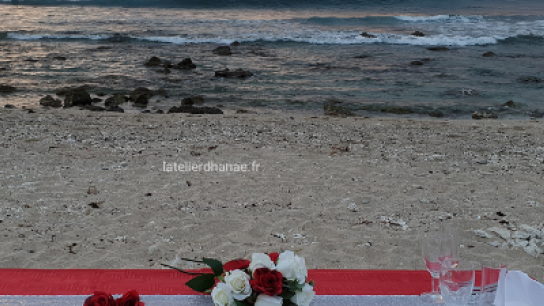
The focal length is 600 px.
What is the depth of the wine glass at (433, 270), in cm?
224.8
